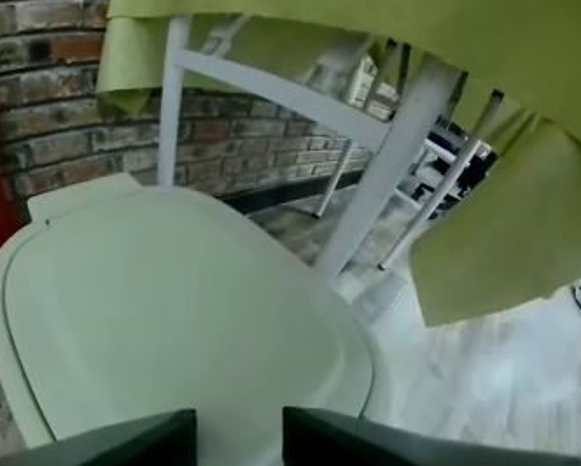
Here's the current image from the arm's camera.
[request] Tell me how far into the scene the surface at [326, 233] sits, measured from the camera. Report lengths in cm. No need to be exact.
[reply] About 106 cm.
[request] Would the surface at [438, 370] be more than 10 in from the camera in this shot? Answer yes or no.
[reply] Yes.
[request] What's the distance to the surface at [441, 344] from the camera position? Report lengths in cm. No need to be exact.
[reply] About 81 cm.
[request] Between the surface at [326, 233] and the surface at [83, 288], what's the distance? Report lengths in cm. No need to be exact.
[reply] About 97 cm.
